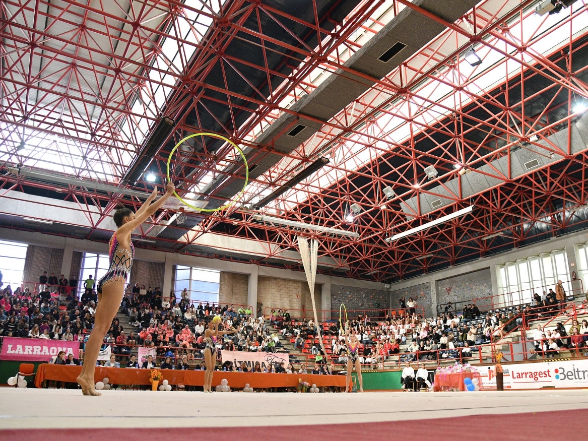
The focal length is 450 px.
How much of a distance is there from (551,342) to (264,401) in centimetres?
1676

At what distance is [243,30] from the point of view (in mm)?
11492

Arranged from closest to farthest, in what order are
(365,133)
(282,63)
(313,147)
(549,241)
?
(282,63) < (365,133) < (313,147) < (549,241)

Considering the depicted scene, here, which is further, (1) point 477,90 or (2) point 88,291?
(2) point 88,291

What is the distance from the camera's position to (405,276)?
36290 millimetres

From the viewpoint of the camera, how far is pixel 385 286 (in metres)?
37.8

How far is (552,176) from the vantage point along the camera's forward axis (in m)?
23.5

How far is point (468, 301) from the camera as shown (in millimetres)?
30662

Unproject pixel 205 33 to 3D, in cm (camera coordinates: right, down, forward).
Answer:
(-253, -539, 1312)

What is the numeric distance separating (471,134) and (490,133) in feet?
15.7

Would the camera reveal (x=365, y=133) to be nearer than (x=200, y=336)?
Yes

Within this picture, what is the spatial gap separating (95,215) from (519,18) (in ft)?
75.7

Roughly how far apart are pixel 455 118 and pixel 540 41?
3929mm

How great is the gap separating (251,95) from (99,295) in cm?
1154

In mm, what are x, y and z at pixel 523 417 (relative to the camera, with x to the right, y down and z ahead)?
(1039, 891, 2010)

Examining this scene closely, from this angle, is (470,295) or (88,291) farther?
(470,295)

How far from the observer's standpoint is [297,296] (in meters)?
35.1

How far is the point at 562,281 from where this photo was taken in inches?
1003

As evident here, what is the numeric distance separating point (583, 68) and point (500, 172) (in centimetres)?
624

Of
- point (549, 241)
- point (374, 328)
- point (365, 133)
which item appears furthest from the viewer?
point (374, 328)

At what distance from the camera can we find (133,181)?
1820cm

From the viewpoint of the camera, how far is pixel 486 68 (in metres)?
16.8

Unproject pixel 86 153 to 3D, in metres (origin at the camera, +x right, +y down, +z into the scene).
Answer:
(-8.27, -2.68, 18.41)
